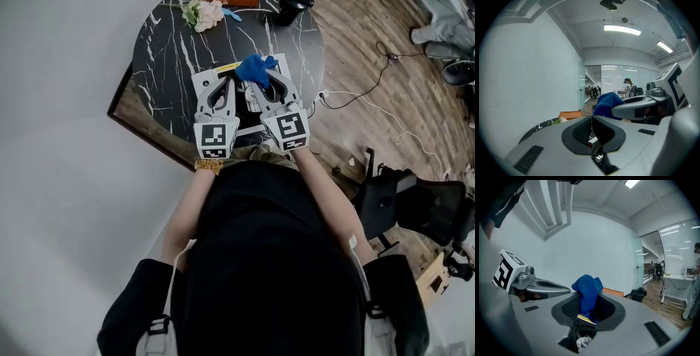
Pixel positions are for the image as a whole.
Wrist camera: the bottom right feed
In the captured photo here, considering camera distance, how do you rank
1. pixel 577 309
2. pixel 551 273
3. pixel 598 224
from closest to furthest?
pixel 577 309, pixel 551 273, pixel 598 224

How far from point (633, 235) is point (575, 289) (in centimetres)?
266.0

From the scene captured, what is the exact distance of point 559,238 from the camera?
86.5 centimetres

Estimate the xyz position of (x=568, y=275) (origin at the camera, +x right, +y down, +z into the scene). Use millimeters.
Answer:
(-388, 156, 899)

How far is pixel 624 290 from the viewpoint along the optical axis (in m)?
1.296

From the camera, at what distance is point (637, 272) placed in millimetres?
1386

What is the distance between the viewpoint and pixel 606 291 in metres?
0.527

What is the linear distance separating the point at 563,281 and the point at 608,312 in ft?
3.208

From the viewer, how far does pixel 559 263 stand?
2.825 feet

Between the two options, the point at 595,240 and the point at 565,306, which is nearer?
the point at 565,306

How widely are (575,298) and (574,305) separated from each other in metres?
0.012

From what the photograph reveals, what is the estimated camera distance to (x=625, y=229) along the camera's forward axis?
143.4cm

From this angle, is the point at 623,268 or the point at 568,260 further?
the point at 623,268

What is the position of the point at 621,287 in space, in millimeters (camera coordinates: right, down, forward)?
(911, 590, 1265)

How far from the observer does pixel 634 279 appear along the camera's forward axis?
1.420 metres

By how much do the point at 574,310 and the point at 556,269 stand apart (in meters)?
0.958

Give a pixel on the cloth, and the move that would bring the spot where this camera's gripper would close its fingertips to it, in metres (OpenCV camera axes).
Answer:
[586, 291], offset (0.003, -0.007, -0.015)

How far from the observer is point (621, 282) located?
49.39 inches
